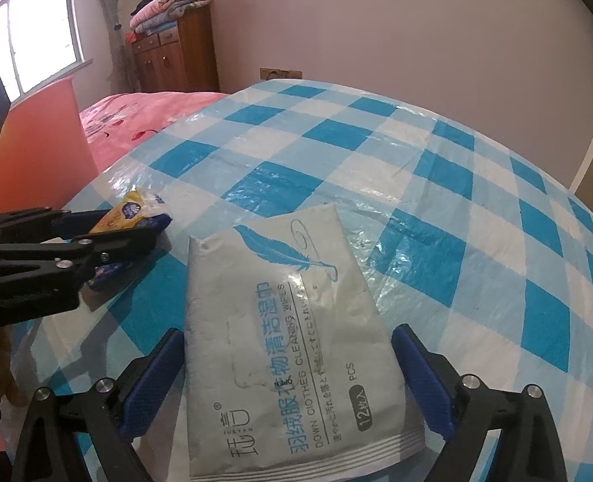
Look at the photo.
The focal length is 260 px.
Judging from the image, how far is the flat grey wipes pouch seen at 289,358 from the glossy blue-checked tablecloth seen at 436,198 in cm? Round it. Spell it out.
Sixteen centimetres.

depth from camera for the glossy blue-checked tablecloth seen at 436,198
[cm] Round it. Spell it out.
Eighteen centimetres.

Tell me the distance from the camera to the flat grey wipes pouch seen at 289,358. [cm] Round it. Spell it out.
Nine centimetres.

What distance separates the spot at 500,209 from the camera in cm? Round it. Spell it out.
Seventeen centimetres.

What's the camera depth reading for the spot at 403,278 in cm? Round it. Spell it out.
Thirteen centimetres.

